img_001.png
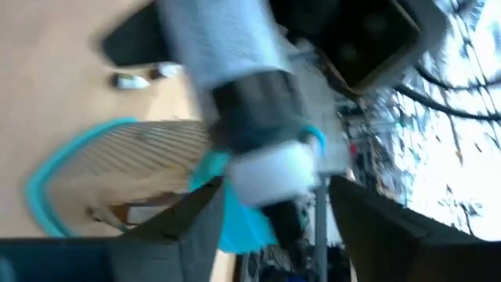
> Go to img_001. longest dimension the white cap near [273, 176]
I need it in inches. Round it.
Somewhere around 1 inch.
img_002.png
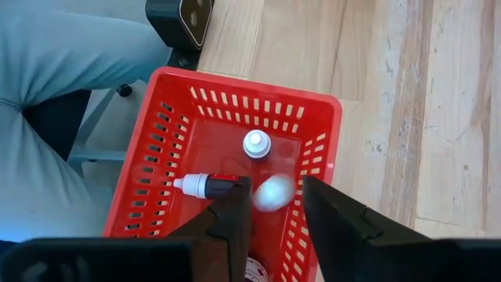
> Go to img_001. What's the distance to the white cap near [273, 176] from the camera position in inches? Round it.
Maybe 3 inches.
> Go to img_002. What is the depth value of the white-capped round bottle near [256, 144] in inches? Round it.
Maybe 6 inches.
